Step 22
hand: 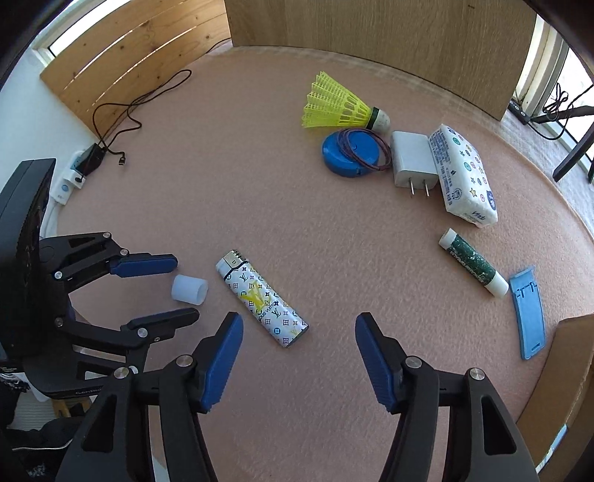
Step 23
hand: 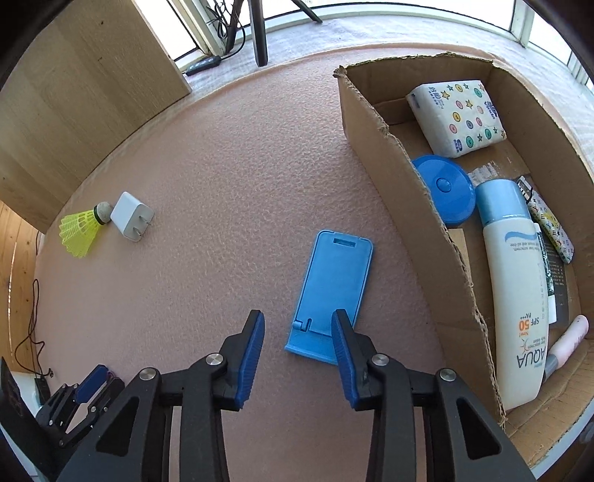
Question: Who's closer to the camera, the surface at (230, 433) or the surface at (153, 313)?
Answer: surface at (230, 433)

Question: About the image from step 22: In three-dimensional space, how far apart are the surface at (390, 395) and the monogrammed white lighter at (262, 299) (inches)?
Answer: 4.3

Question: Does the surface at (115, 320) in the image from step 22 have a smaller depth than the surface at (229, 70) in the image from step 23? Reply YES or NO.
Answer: YES

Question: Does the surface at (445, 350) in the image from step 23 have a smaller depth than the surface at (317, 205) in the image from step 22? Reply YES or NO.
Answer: YES

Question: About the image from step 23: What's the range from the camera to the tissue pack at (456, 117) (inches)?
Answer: 4.2

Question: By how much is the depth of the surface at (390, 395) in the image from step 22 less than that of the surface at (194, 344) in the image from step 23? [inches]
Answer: 3.6

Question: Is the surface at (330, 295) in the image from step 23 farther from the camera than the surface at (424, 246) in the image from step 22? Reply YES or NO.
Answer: NO

